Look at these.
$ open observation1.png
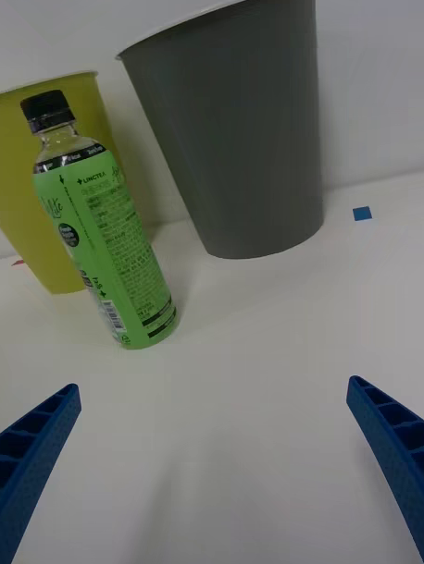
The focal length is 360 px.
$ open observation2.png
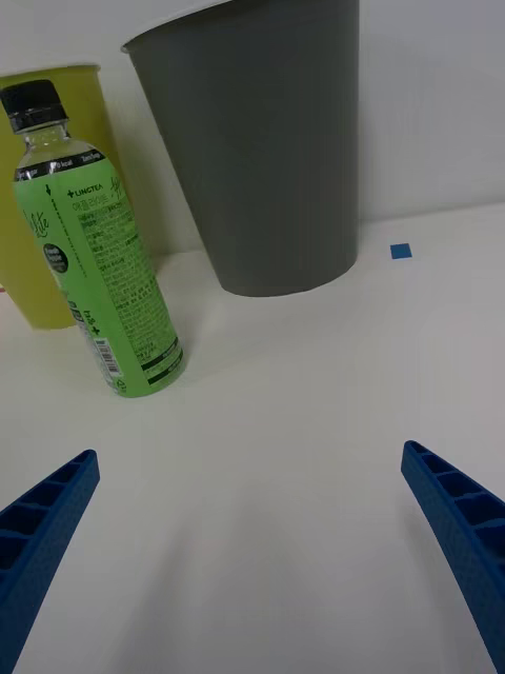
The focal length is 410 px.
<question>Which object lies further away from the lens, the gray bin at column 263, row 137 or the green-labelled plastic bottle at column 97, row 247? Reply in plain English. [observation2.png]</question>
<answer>My answer is the gray bin.</answer>
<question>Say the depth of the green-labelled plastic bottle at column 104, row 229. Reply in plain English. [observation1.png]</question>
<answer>Estimated at 26.6 cm.</answer>
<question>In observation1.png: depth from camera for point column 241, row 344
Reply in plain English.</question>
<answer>Depth: 29.0 cm.</answer>
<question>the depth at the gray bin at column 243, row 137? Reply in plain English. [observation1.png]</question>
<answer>33.9 cm from the camera.</answer>
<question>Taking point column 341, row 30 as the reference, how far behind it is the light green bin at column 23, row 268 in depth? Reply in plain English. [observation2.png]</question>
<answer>10.9 cm behind.</answer>
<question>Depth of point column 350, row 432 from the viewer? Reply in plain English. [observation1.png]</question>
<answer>Its depth is about 19.9 cm.</answer>
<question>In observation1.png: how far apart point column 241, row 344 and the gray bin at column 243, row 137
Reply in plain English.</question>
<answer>Roughly 19.2 cm.</answer>
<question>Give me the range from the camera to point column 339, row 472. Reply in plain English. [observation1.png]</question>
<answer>It's about 18.2 cm away.</answer>
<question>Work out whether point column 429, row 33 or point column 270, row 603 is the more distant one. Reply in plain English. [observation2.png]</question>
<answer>Point column 429, row 33 is the more distant one.</answer>
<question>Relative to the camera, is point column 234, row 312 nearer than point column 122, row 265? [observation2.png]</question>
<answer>no</answer>
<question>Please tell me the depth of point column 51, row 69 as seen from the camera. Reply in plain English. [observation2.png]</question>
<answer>Maybe 34.5 cm.</answer>
